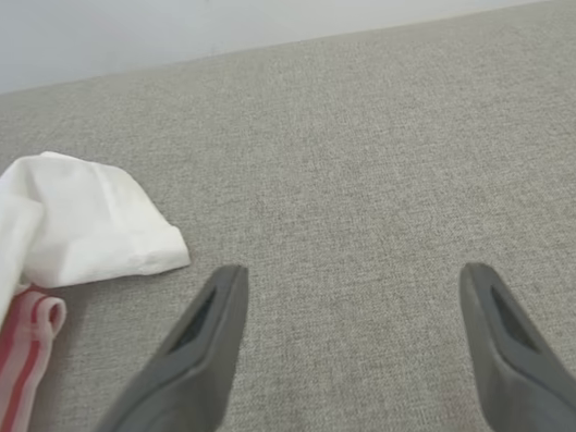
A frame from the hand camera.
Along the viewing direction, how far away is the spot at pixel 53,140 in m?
0.304

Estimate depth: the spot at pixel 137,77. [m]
0.367

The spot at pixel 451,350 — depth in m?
0.159

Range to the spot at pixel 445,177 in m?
0.217

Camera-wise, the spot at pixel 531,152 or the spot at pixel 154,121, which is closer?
spot at pixel 531,152

